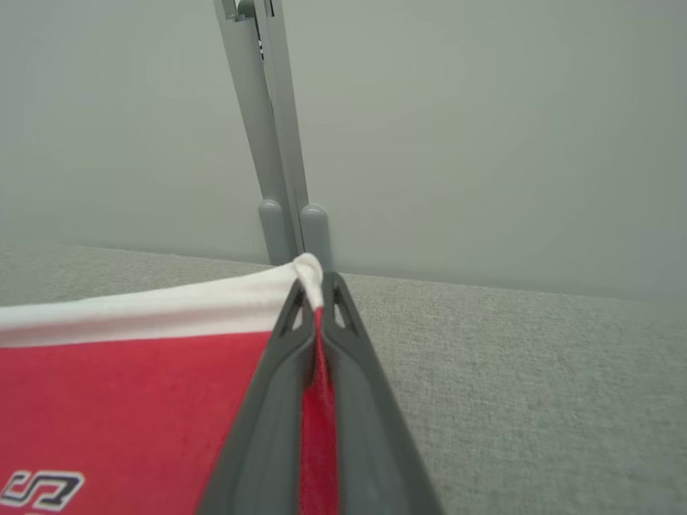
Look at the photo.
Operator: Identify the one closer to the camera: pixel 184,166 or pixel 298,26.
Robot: pixel 298,26
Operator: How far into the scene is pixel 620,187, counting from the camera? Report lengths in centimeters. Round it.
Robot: 40 cm
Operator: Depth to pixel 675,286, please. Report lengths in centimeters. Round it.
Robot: 46 cm
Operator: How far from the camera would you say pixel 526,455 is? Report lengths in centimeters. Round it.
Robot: 13 cm
